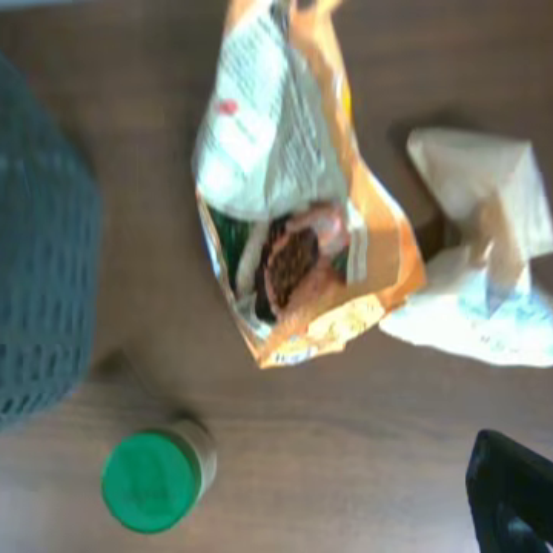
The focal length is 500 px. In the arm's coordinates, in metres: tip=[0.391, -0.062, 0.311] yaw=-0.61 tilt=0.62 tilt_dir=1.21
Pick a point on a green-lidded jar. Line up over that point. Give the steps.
Green-lidded jar: pixel (160, 470)
Going straight down, the gripper lands at: (284, 386)
Offset right in the picture ≈ -0.079 m
Offset up in the picture ≈ -0.054 m
Picture right, in the arm's axes = (cos(yaw), sin(yaw)) = (cos(-0.61), sin(-0.61)) = (0.820, -0.573)
Picture up, in the arm's axes = (-sin(yaw), cos(yaw)) = (0.573, 0.820)
Move = offset right × picture right + offset up × picture up = -0.079 × (0.820, -0.573) + (-0.054) × (0.573, 0.820) = (-0.096, 0.001) m
Target = tip + move = (0.391, -0.062) + (-0.096, 0.001) = (0.295, -0.061) m
Distance to move = √((-0.096)² + 0.001²) = 0.096 m
Lined up to begin with (within 0.02 m)? 0.096 ≥ 0.02, so no
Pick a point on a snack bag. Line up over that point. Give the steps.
Snack bag: pixel (481, 314)
Going straight down, the gripper lands at: (284, 386)
Offset right in the picture ≈ 0.137 m
Offset up in the picture ≈ 0.052 m
Picture right, in the arm's axes = (cos(yaw), sin(yaw)) = (cos(-0.61), sin(-0.61)) = (0.820, -0.573)
Picture up, in the arm's axes = (-sin(yaw), cos(yaw)) = (0.573, 0.820)
Move = offset right × picture right + offset up × picture up = 0.137 × (0.820, -0.573) + 0.052 × (0.573, 0.820) = (0.142, -0.036) m
Target = tip + move = (0.391, -0.062) + (0.142, -0.036) = (0.533, -0.098) m
Distance to move = √(0.142² + (-0.036)²) = 0.146 m
Lined up to begin with (within 0.02 m)? 0.146 ≥ 0.02, so no
